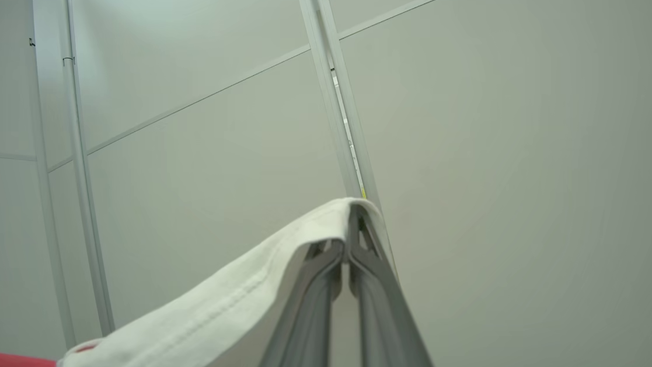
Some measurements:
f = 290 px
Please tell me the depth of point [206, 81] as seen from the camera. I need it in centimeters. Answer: 67.1 cm from the camera.
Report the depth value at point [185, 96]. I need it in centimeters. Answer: It's roughly 69.1 cm from the lens.
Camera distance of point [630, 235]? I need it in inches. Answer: Depth: 16.2 in.
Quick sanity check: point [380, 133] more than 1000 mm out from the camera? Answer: no
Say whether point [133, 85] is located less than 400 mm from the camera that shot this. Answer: no
